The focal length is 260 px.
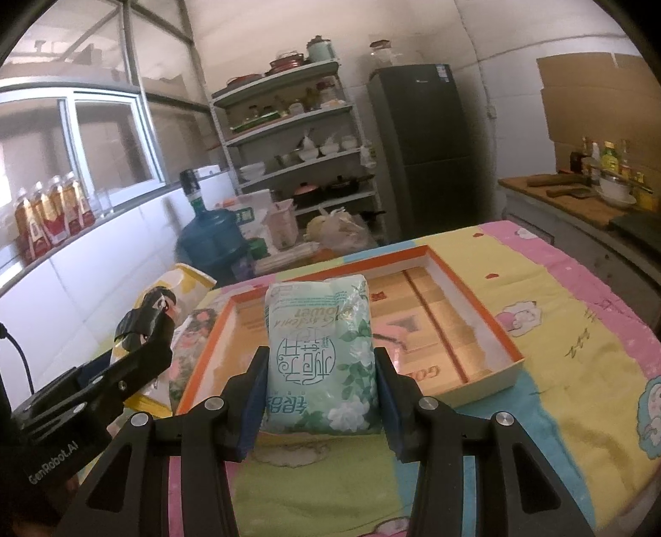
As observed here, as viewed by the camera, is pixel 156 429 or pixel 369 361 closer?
pixel 156 429

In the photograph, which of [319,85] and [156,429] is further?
[319,85]

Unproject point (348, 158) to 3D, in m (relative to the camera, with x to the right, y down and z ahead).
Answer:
(0.147, -0.892, 1.997)

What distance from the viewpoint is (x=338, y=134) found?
188.8 cm

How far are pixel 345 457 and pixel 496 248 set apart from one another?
0.360m

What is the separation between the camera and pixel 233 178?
1747mm

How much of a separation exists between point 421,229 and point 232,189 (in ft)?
4.624

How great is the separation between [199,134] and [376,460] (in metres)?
2.346

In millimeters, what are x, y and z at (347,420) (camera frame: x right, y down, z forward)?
(7, 57, 87)

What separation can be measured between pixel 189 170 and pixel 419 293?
38.66 inches

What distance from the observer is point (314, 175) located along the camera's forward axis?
2048mm

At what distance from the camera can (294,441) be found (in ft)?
0.560

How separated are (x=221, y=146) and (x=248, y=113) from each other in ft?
1.226

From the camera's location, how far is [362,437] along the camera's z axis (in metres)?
0.167

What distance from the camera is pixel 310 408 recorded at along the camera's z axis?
0.292ft

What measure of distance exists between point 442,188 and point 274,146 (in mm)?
1355

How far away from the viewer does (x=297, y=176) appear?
2041 mm

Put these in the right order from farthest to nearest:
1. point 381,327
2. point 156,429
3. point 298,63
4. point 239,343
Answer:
point 298,63
point 239,343
point 381,327
point 156,429

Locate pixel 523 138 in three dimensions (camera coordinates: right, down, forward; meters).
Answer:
(1.186, -0.826, 1.135)

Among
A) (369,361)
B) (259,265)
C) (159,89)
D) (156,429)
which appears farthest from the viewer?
(159,89)

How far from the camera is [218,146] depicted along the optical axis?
1.794m

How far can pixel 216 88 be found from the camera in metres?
1.728

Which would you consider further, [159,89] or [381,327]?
[159,89]
